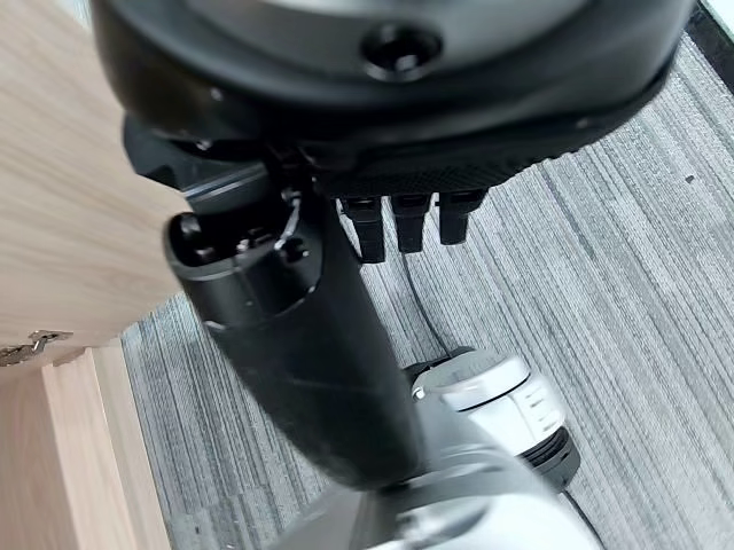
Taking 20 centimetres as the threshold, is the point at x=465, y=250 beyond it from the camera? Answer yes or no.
Yes
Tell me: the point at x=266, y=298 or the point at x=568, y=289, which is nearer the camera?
In the comparison between the point at x=266, y=298 and the point at x=568, y=289, the closer to the camera is the point at x=266, y=298.
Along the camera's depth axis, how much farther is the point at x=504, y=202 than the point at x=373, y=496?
In this image, the point at x=504, y=202 is behind the point at x=373, y=496 by roughly 44.5 centimetres.
